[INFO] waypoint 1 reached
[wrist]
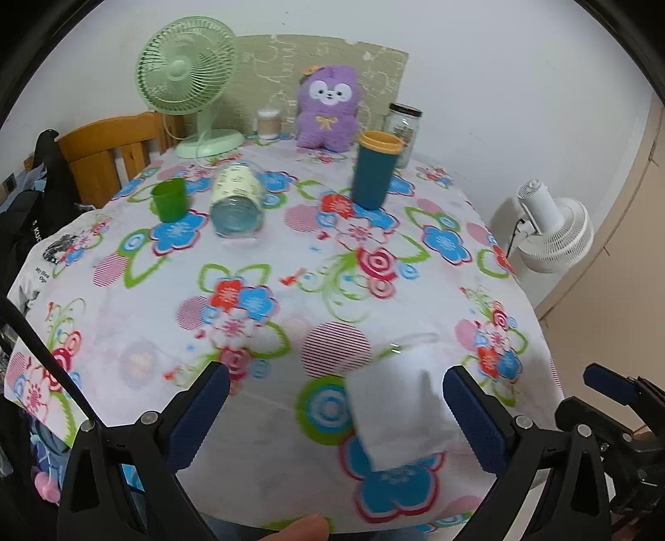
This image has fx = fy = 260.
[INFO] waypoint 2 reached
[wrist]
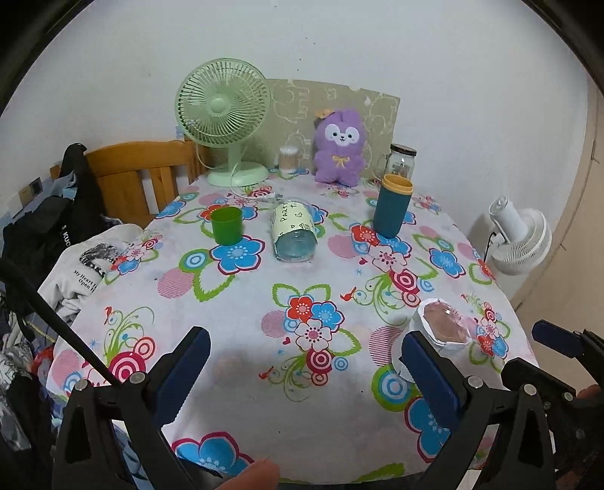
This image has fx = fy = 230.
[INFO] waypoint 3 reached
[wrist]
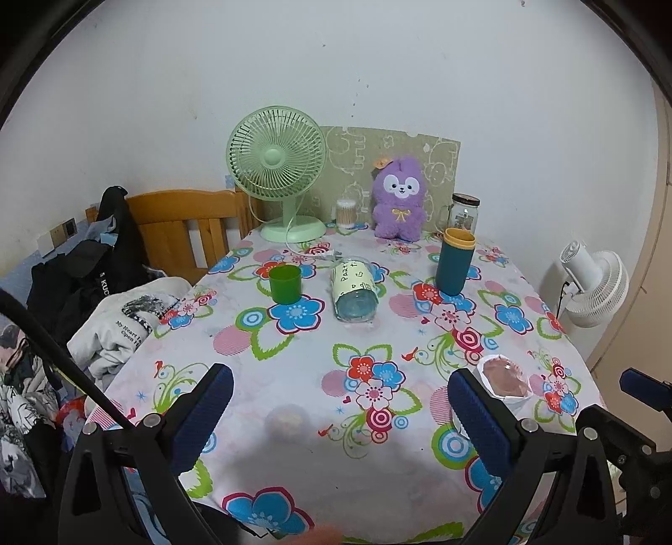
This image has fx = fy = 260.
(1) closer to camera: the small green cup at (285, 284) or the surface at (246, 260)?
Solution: small green cup at (285, 284)
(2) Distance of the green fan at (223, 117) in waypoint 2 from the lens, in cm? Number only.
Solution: 39.8
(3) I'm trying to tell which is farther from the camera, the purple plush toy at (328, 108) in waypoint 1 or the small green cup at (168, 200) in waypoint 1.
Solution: purple plush toy
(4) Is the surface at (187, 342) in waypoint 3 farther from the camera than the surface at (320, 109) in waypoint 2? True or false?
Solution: false
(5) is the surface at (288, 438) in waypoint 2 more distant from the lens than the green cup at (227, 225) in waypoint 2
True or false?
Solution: false
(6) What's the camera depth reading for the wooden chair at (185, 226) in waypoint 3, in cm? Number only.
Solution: 78.4
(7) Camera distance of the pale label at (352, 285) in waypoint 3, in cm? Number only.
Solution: 33.9
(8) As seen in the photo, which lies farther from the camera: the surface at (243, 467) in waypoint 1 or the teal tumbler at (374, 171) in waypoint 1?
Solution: teal tumbler at (374, 171) in waypoint 1
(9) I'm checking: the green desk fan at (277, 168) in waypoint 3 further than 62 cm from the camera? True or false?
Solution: false
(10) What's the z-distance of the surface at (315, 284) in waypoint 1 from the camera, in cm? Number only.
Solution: 25.5
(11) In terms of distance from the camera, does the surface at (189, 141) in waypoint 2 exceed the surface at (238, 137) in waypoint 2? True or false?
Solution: true
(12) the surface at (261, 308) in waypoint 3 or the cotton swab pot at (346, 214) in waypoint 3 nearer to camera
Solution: surface at (261, 308) in waypoint 3
